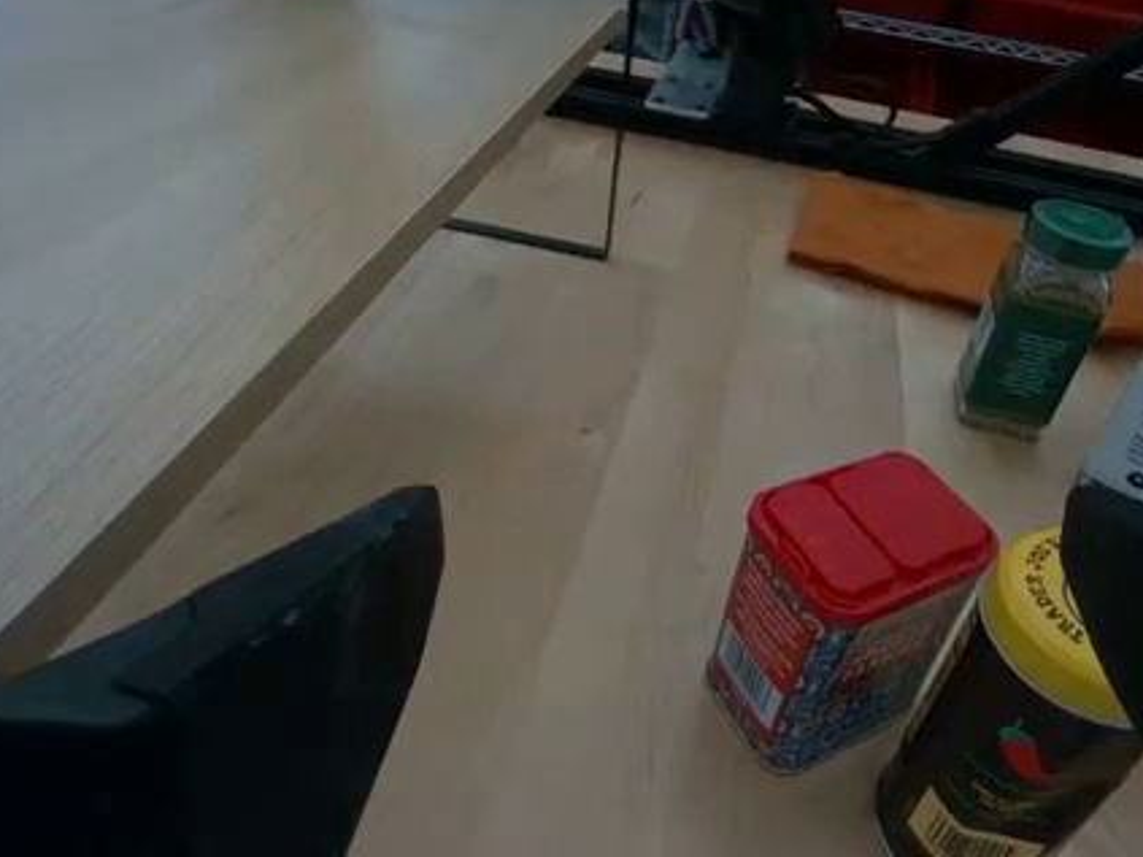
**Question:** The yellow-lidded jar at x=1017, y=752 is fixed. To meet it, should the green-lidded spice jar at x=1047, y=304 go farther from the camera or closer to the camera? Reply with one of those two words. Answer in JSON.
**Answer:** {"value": "closer"}

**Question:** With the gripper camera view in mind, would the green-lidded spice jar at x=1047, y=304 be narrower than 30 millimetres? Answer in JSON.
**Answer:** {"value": false}

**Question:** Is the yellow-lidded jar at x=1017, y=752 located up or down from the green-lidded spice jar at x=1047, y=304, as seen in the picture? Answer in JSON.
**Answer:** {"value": "down"}

